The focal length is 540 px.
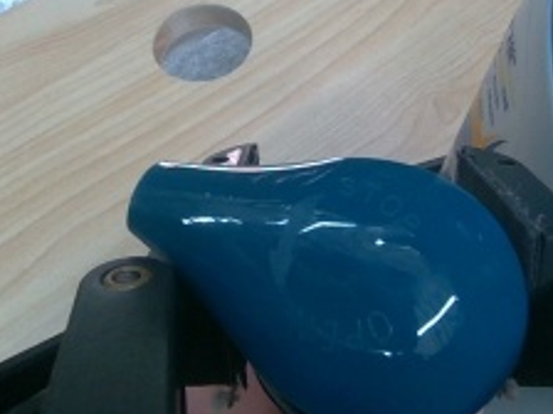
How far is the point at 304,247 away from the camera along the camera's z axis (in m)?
0.07

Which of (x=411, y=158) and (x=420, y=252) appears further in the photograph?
(x=411, y=158)

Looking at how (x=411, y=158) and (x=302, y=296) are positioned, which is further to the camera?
(x=411, y=158)

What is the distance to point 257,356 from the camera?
0.08 m

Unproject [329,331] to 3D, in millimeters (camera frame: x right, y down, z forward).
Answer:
(7, 16, 71)

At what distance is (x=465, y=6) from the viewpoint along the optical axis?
0.27 meters

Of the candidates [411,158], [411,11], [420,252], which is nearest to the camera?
[420,252]

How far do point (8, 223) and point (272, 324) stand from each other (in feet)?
0.65

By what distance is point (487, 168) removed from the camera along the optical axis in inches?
3.67

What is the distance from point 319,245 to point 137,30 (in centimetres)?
23.5

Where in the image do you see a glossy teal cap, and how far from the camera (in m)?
(329, 304), 0.072 m

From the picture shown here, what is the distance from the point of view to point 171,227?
0.08 metres

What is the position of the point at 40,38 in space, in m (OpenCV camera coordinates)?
(-0.120, -0.087, 0.276)

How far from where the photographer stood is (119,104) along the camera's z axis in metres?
0.26

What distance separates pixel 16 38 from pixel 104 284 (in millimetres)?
249

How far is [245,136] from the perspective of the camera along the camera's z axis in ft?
0.80

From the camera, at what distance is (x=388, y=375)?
0.07 m

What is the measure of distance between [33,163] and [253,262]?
20.2 cm
